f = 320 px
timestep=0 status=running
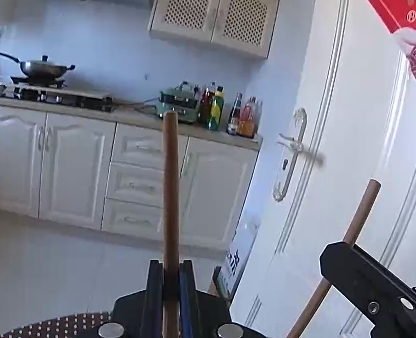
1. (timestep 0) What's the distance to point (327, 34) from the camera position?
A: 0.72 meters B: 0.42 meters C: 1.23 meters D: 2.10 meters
A: 0.72 meters
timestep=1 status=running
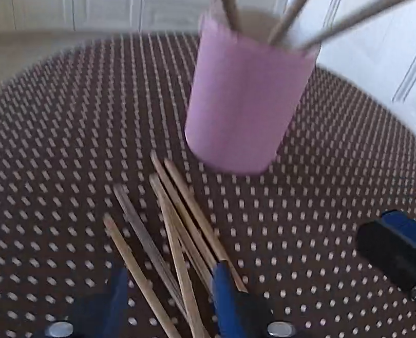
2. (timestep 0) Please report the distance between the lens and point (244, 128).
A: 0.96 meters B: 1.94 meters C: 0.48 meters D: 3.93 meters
B: 1.94 meters
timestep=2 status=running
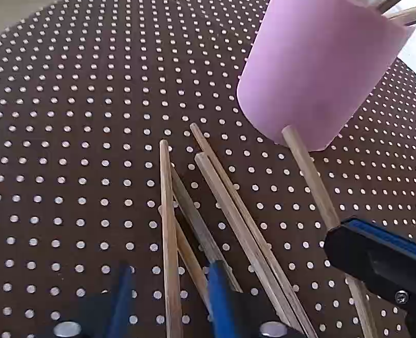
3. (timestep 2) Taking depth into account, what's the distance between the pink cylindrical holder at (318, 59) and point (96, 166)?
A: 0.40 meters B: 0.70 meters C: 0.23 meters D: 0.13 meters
D: 0.13 meters
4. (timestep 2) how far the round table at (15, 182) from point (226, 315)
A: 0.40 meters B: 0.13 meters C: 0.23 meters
B: 0.13 meters
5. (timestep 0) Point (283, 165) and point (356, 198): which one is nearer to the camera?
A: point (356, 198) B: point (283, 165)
A: point (356, 198)
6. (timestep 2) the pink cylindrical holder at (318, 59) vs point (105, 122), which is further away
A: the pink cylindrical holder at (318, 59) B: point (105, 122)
B: point (105, 122)
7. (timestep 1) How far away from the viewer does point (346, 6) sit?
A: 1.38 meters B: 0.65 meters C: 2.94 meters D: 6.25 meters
B: 0.65 meters
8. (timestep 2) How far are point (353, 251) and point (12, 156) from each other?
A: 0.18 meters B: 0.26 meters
A: 0.18 meters
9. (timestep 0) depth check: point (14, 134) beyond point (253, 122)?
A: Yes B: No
B: No
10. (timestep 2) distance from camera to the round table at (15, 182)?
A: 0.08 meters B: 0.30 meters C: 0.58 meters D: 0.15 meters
D: 0.15 meters
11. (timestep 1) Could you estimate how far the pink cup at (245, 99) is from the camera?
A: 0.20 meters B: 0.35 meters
A: 0.20 meters
